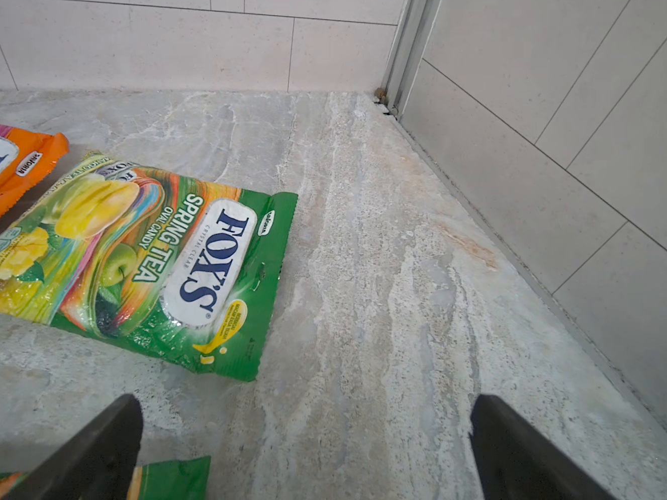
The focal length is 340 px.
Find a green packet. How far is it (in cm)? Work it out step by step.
Location: (138, 260)
Edge pixels: (7, 230), (276, 289)
Span in the image = sqrt((276 - 7)**2 + (289 - 230)**2) = 275 px
Physical span ~ 15.5 cm
Distance = focal length * physical span / span in the image = 340 * 15.5 / 275 = 19.2 cm
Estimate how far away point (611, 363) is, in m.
0.264
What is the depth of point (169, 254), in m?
0.198
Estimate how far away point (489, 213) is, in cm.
36.0
